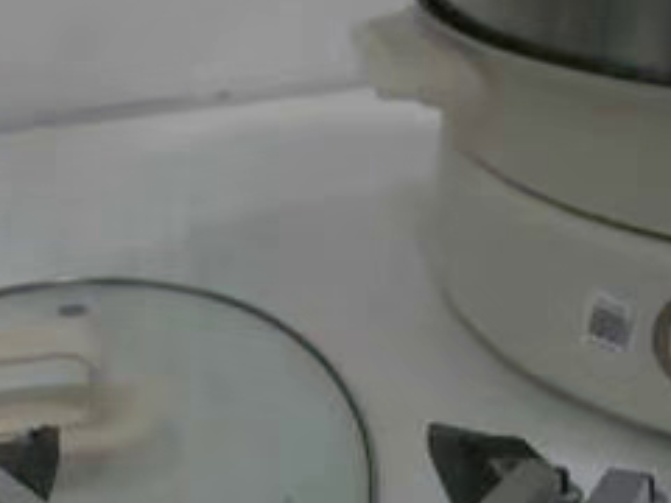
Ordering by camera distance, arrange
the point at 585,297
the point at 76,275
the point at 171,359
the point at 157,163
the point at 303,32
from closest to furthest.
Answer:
the point at 585,297, the point at 171,359, the point at 76,275, the point at 157,163, the point at 303,32

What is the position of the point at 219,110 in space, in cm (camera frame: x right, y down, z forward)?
(-9.0, -10.7, 68.9)

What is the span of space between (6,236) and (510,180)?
0.314 m

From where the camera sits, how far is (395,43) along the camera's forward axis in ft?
1.290

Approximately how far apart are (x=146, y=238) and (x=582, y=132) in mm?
281

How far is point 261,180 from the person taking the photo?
58.8 centimetres

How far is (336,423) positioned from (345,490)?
1.47 inches

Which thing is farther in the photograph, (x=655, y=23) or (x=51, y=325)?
(x=51, y=325)

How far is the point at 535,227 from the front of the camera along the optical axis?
0.365 m

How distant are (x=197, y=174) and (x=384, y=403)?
255 millimetres

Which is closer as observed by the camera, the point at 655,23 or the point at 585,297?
the point at 655,23

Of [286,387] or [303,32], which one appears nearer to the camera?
[286,387]

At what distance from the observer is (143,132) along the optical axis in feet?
2.159

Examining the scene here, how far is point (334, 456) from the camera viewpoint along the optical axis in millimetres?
370

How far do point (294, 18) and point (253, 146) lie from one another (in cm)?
11.8

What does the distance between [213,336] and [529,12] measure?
20.6cm

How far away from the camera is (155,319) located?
447 millimetres

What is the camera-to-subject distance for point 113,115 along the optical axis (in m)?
0.693

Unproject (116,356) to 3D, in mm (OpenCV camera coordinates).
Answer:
(-104, 49, 423)

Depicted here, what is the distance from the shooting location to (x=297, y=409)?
0.394m

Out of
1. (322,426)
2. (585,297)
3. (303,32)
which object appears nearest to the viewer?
(585,297)

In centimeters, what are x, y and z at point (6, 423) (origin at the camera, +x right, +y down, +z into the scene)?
(-12.7, 6.6, 34.0)

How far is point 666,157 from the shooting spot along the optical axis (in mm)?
313
